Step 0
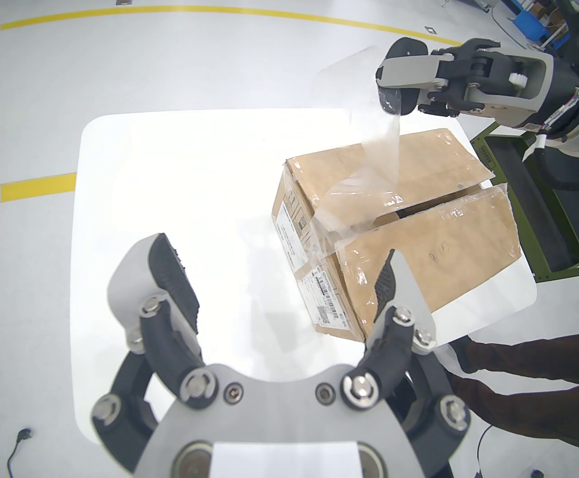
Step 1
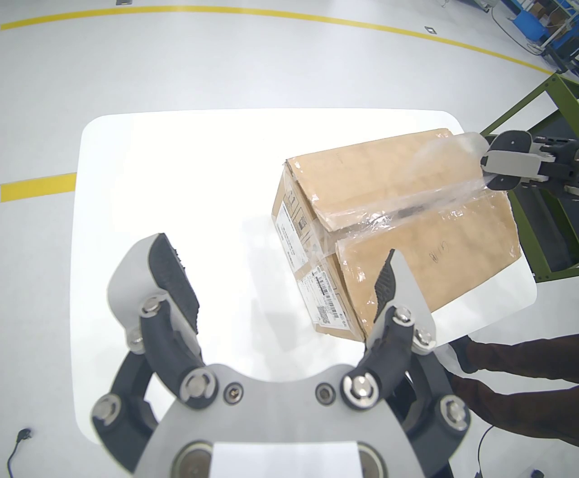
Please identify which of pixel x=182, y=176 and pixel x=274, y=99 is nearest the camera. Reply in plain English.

Pixel x=182, y=176, by the look of it.

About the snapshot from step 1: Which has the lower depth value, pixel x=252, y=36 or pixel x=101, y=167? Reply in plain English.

Pixel x=101, y=167 is nearer.

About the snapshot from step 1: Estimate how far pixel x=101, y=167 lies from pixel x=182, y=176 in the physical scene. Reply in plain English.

I get 154 mm.

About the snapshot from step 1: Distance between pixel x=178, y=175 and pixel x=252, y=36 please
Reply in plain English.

My estimate is 1840 mm.

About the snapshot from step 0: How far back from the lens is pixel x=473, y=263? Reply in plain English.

Around 278 mm.

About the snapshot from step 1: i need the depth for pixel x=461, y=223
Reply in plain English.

I'd say 289 mm.

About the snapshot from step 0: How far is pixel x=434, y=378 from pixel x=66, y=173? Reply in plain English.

~1489 mm

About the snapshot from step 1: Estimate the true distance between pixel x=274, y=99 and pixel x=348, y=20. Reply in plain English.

I'd say 1470 mm.

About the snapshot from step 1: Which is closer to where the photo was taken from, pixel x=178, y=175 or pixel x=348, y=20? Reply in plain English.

That's pixel x=178, y=175.

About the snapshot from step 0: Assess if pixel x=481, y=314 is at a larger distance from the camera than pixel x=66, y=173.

No

